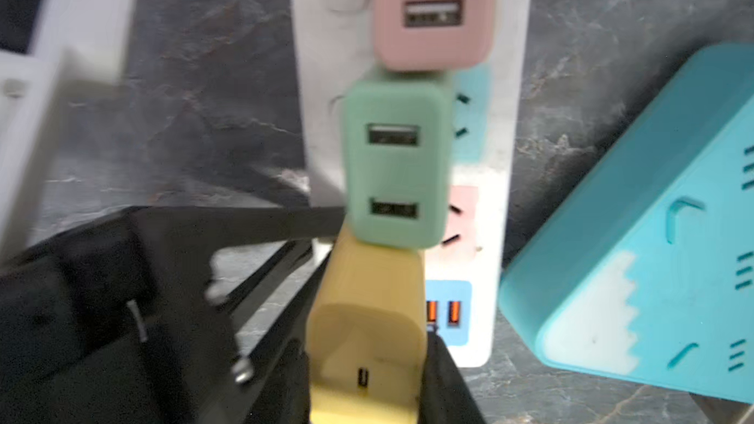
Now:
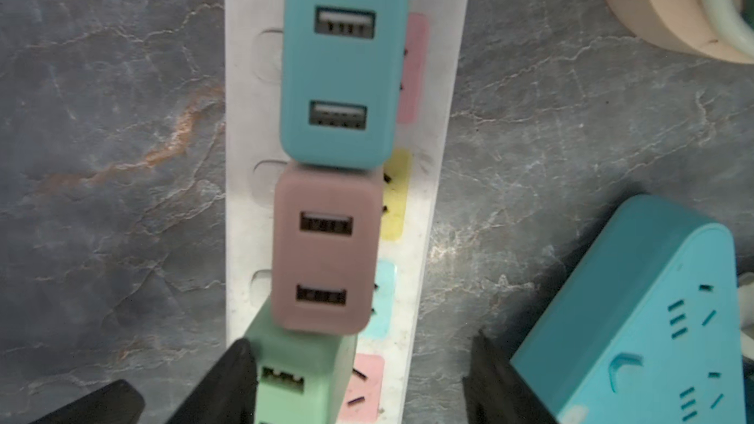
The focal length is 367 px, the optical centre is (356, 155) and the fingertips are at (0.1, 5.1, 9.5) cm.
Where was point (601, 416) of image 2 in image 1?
[648, 267]
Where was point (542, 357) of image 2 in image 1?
[595, 200]
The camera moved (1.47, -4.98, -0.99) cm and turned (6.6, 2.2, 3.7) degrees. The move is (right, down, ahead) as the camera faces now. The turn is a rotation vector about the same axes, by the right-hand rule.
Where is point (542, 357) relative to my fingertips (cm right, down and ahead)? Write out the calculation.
Same point in image 1: (595, 200)
Lens distortion: small, but non-square pixels can throw off triangulation
Depth ≈ 16.0 cm
Right of the camera ≈ 8.1 cm
Down from the camera ≈ 8.2 cm
From the fingertips = (right, down, depth) − fingertips = (8.1, 8.2, 16.0) − (0.1, 5.1, 9.5) = (8.0, 3.1, 6.5) cm
Between the fingers? no
